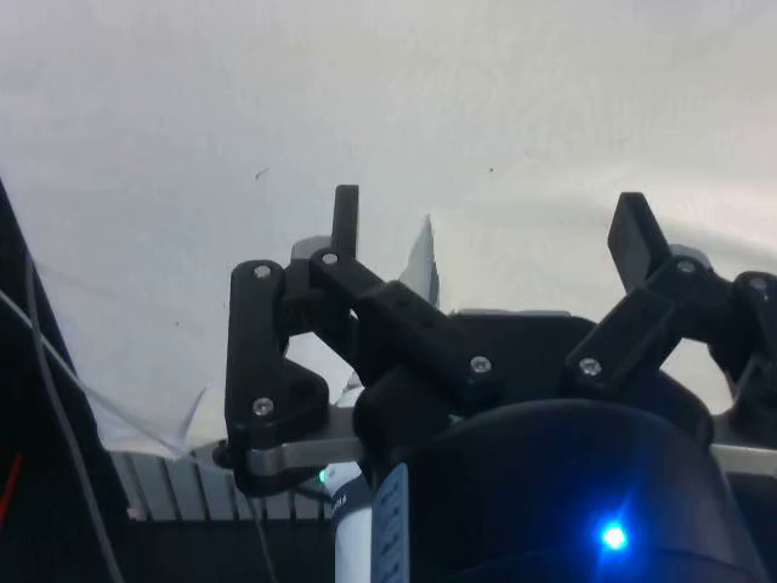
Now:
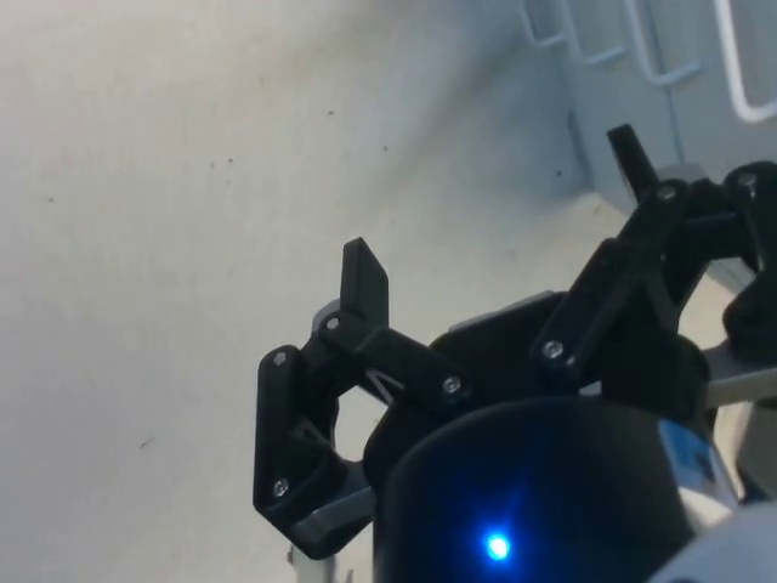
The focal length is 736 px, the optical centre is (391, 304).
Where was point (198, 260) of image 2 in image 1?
out of view
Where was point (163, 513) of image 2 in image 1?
[276, 242]
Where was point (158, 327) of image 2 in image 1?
[268, 52]
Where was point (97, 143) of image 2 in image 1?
out of view
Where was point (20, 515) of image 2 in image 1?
[144, 233]
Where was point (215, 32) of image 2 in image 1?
out of view
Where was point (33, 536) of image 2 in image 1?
[158, 253]
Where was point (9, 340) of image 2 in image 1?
[120, 58]
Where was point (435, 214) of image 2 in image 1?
out of view
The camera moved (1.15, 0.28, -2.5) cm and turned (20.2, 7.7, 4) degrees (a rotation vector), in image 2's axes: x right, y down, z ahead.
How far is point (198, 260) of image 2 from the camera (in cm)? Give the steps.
Match in image 1: out of view, so can't triangulate
Estimated depth ≈ 58.0 cm
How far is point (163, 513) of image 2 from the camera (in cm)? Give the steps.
Match in image 1: (276, 242)
Lens distortion: small
Without the rotation = (276, 242) rotated by (-20.2, -7.7, -4) degrees = (170, 522)
Disparity in y = 522 - 513 = 9 px, too small to triangulate
Estimated depth ≈ 67.8 cm
